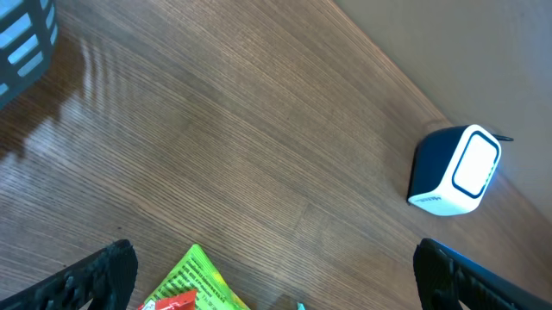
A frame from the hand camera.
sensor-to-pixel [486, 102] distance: 45.5 cm
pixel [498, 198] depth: 54.6 cm
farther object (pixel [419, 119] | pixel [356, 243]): pixel [419, 119]
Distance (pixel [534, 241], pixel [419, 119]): 40.7 cm
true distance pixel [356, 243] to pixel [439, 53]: 31.1 cm
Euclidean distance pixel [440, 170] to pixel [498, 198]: 27.8 cm
